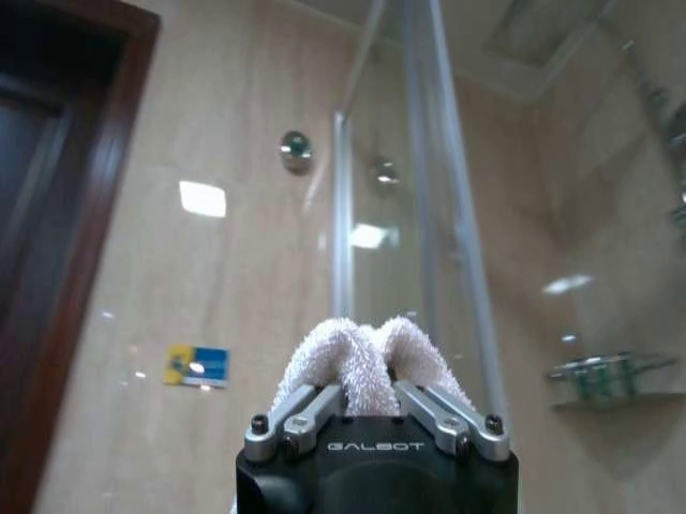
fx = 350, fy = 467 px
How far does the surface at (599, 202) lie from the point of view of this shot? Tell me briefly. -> About 1145 mm.
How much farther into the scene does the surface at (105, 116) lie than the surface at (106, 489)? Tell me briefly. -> Estimated 215 mm.
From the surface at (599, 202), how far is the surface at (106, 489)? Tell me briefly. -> roughly 1443 mm
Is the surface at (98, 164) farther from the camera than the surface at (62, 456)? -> Yes.
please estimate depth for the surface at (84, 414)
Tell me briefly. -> Around 644 mm.
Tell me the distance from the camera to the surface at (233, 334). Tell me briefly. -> Estimated at 780 mm.
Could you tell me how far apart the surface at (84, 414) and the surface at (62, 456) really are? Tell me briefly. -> approx 57 mm
